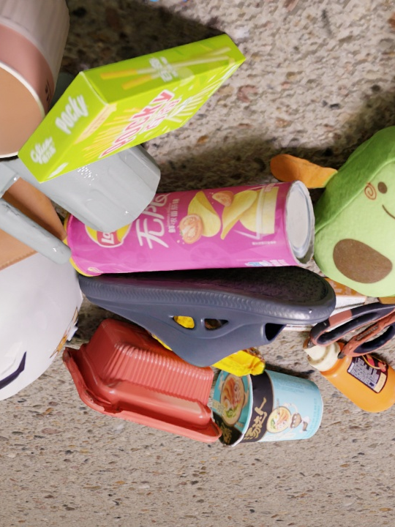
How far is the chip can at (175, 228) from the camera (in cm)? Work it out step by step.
Edge pixels: (65, 238), (314, 223)
Actual size across the view ≈ 21.3 cm
Size in the image = sqrt((314 - 65)^2 + (238 - 223)^2) = 249 px
Focal length ≈ 670 px
Distance from the camera = focal length * actual size / size in the image = 670 * 21.3 / 249 = 57.3 cm
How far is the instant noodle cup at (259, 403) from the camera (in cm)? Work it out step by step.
Edge pixels: (209, 405), (323, 404)
Actual size across the view ≈ 14.9 cm
Size in the image = sqrt((323 - 209)^2 + (405 - 404)^2) = 114 px
Distance from the camera = focal length * actual size / size in the image = 670 * 14.9 / 114 = 87.6 cm
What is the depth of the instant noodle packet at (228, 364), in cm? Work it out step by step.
Edge pixels: (154, 335), (252, 375)
Actual size across the view ≈ 11.9 cm
Size in the image = sqrt((252 - 154)^2 + (375 - 335)^2) = 106 px
Distance from the camera = focal length * actual size / size in the image = 670 * 11.9 / 106 = 75.2 cm
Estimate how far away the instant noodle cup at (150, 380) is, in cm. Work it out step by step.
Edge pixels: (63, 352), (209, 394)
Actual size across the view ≈ 17.3 cm
Size in the image = sqrt((209 - 63)^2 + (394 - 352)^2) = 152 px
Distance from the camera = focal length * actual size / size in the image = 670 * 17.3 / 152 = 76.3 cm
